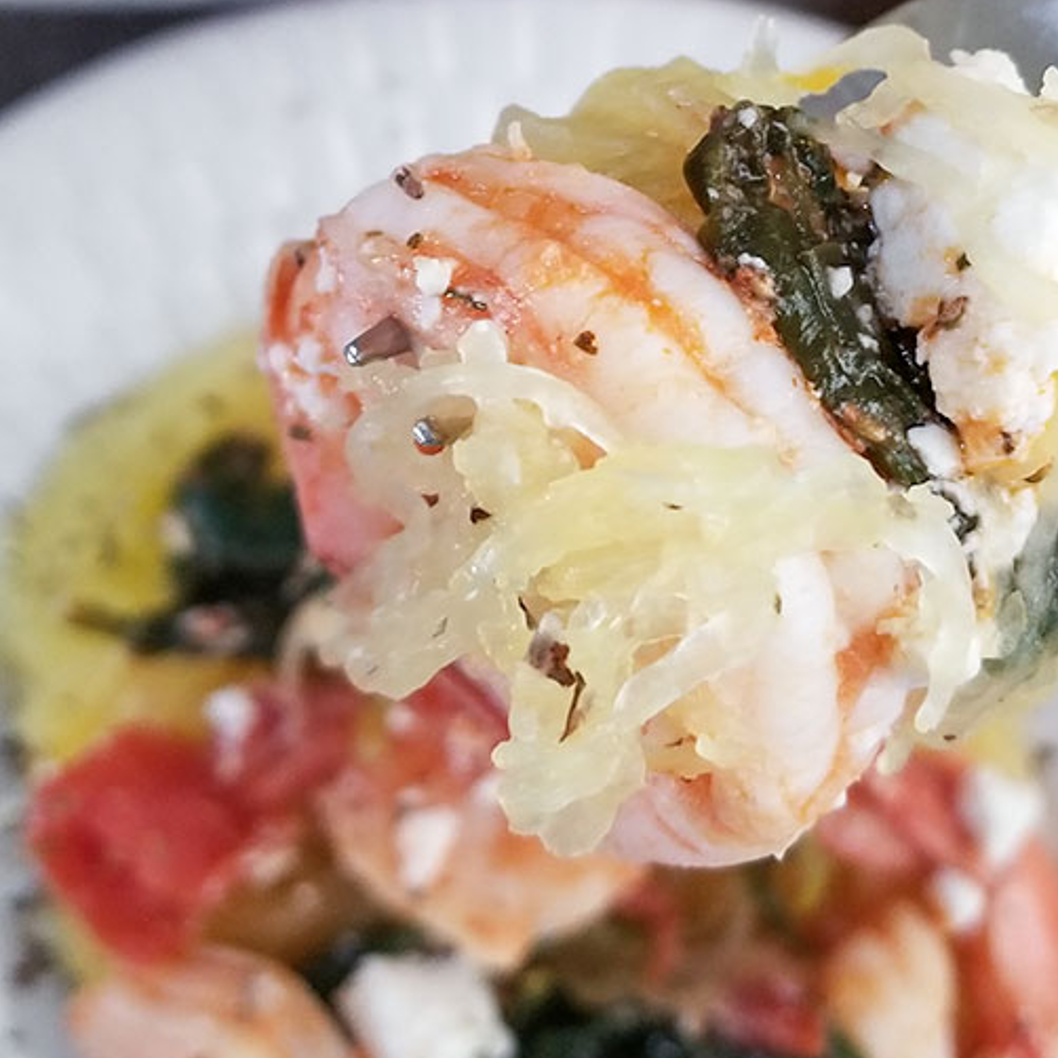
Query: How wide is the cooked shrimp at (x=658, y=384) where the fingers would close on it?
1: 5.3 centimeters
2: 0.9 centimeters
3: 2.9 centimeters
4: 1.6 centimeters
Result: 3
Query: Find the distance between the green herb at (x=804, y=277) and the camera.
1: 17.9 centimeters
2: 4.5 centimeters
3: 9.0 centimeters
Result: 1
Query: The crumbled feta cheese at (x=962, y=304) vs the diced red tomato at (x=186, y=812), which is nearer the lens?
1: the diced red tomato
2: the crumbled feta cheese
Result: 2
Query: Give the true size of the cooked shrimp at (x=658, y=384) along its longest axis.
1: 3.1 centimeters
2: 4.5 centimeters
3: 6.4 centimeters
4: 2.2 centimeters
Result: 2
